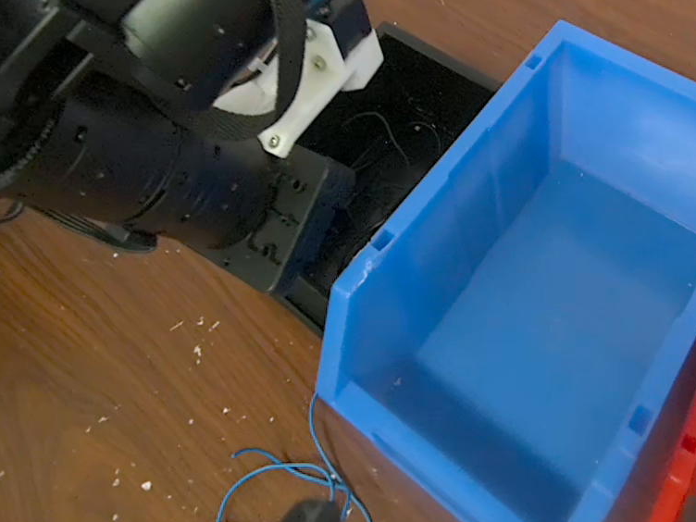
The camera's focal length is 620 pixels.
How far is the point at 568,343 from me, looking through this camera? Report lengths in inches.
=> Close to 15.1 in.
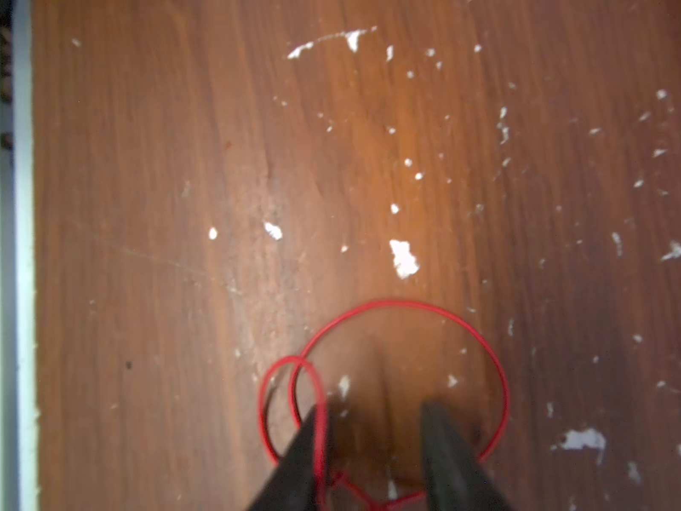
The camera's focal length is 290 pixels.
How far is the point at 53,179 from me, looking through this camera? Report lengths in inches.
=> Close to 4.8 in.
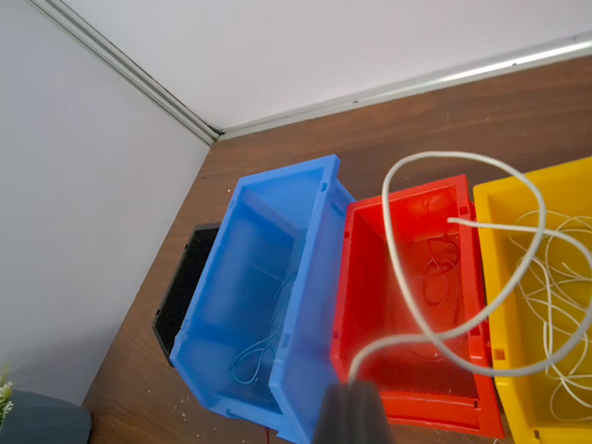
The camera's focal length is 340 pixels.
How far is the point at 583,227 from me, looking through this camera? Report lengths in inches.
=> Close to 10.1 in.
